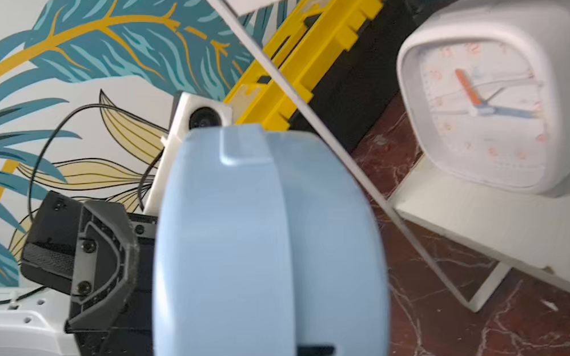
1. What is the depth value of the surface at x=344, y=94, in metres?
~0.614 m.
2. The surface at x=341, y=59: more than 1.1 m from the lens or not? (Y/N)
N.
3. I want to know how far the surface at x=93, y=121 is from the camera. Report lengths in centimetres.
~63.5 cm.
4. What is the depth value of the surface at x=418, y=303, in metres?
~0.409 m.
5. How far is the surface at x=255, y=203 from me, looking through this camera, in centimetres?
~6.6 cm.
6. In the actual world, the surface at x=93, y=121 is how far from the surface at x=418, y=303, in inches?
~21.8 in.
